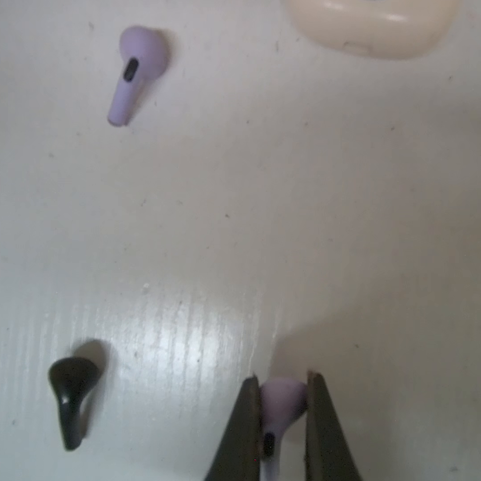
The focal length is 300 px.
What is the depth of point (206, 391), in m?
0.107
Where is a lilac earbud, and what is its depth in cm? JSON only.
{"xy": [280, 407], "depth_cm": 9.0}
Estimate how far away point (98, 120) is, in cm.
10.9
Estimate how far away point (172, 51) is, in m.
0.108
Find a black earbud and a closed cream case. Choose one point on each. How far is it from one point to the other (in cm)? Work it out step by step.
Black earbud: at (70, 393), depth ≈ 9.9 cm
Closed cream case: at (375, 14), depth ≈ 8.7 cm
Offset across the image ≈ 14.6 cm
Depth offset = 9.9 - 8.7 = 1.2 cm
Distance = √(offset across the image² + depth offset²) = √(14.6² + 1.2²) = 14.6 cm
